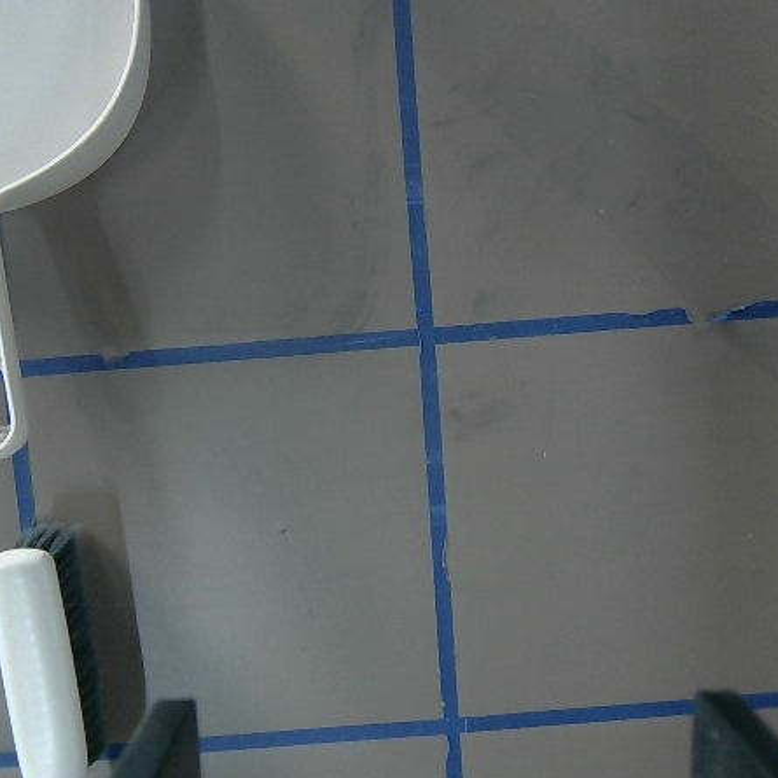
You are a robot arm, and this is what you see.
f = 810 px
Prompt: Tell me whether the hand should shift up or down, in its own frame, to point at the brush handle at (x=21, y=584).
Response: down

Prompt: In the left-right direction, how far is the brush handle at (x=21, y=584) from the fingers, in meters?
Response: 0.203 left

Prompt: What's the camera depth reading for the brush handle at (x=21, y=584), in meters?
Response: 0.427

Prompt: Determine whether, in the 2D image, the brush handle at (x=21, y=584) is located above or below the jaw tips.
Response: above

